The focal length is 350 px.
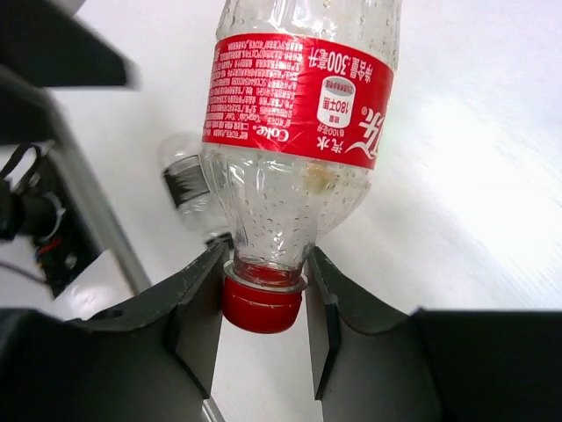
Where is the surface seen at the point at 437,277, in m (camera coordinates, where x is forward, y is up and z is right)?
(0.309, -0.055, 0.141)

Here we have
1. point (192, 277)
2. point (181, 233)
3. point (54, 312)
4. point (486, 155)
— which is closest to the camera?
point (192, 277)

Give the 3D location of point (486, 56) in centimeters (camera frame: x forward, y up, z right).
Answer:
(31.2, 14.6, 18.8)

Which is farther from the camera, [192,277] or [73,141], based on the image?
[73,141]

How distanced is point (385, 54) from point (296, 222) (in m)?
0.064

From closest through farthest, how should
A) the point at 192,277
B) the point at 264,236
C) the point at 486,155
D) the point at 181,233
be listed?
the point at 192,277 → the point at 264,236 → the point at 486,155 → the point at 181,233

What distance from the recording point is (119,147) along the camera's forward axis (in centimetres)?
47.8

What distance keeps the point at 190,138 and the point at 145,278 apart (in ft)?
0.613

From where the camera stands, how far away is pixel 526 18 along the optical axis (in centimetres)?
30.3

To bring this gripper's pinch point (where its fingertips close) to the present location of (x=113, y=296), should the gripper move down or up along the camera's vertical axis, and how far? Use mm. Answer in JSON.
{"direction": "down", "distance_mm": 89}

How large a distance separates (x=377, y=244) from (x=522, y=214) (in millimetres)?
123

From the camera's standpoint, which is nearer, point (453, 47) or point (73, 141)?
point (453, 47)

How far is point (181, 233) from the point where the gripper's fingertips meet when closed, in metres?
0.297

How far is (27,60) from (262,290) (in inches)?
7.02

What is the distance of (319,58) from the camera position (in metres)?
0.104

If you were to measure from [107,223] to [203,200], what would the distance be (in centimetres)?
20.3

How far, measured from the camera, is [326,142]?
10.9 cm

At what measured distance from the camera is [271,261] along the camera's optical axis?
0.120 meters

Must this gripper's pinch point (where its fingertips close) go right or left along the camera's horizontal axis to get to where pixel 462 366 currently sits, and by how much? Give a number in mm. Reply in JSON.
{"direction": "right", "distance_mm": 23}

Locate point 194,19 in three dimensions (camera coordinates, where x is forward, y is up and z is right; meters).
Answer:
(0.451, 0.260, -0.115)

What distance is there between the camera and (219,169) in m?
0.115

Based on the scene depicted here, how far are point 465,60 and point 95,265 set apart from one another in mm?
499

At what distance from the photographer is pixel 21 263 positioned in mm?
524

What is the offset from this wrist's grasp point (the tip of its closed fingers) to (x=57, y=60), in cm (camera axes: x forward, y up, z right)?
(3.0, 9.9, -11.2)

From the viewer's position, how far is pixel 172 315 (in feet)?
0.251

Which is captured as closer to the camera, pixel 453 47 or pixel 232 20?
pixel 232 20

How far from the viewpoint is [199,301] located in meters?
0.085
